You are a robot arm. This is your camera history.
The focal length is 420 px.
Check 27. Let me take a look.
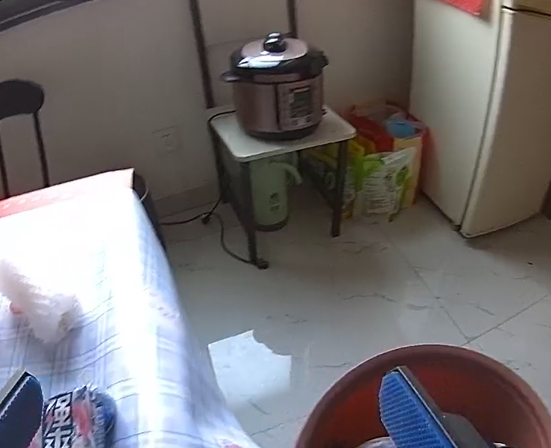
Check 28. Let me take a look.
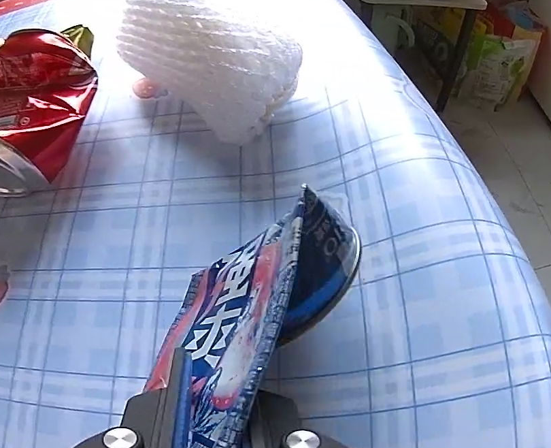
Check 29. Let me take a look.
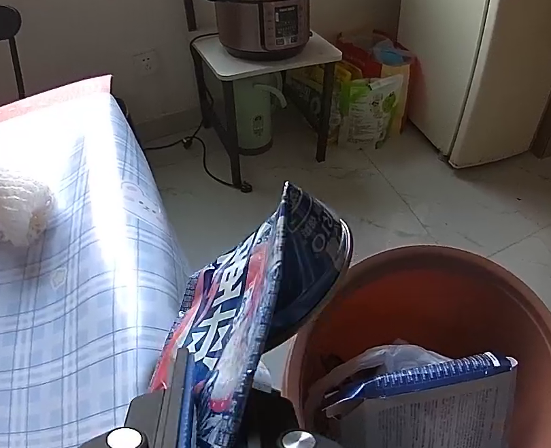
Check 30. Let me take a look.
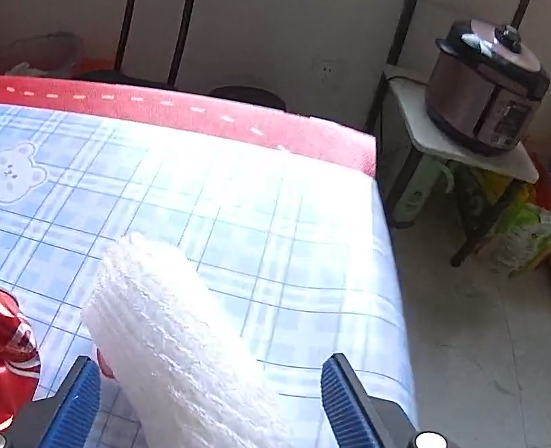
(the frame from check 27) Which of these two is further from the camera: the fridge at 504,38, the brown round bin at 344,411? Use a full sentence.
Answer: Between the brown round bin at 344,411 and the fridge at 504,38, the one that lies farther from the camera is the fridge.
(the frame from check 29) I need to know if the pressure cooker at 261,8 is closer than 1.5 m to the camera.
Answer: Yes
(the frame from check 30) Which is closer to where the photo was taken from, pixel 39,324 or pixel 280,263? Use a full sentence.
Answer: Looking at pixel 39,324 and pixel 280,263, what sits nearer the lens is pixel 39,324.
